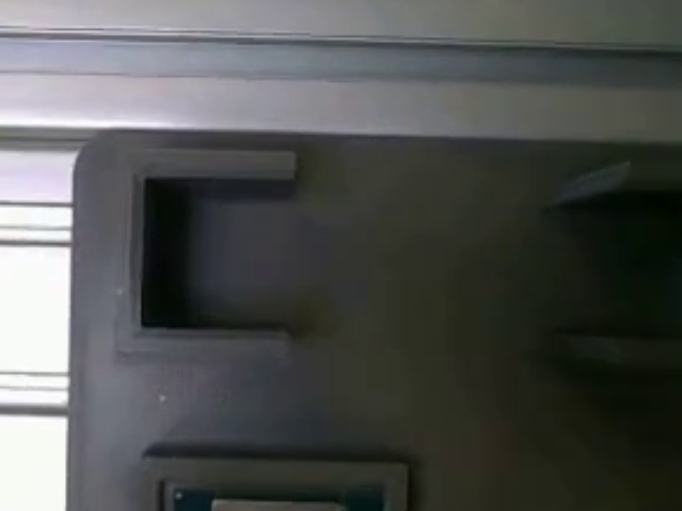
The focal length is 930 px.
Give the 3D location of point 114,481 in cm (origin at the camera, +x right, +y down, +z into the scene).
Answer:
(-5.1, 5.1, 20.3)

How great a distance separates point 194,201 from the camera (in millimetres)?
209

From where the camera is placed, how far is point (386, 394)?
8.36 inches

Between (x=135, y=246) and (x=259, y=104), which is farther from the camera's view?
(x=259, y=104)

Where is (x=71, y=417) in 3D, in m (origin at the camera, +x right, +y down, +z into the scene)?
(-0.061, 0.037, 0.203)

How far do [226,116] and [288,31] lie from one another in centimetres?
2.4

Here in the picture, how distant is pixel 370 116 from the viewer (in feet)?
0.722

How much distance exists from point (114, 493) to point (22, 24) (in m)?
0.110

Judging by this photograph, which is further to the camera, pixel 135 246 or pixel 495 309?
pixel 495 309

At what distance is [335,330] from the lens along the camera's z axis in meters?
0.212

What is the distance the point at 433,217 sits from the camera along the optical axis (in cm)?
21.7

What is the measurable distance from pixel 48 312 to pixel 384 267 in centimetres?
7.8

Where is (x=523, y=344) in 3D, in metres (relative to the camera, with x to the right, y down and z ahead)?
(0.041, 0.021, 0.217)

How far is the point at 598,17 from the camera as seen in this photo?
229 millimetres

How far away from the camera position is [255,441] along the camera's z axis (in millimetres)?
207

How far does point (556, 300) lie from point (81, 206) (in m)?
0.110

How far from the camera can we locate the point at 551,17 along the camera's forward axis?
8.95 inches

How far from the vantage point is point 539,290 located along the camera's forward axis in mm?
218

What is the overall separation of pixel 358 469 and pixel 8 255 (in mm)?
94

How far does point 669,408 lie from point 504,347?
1.60 inches
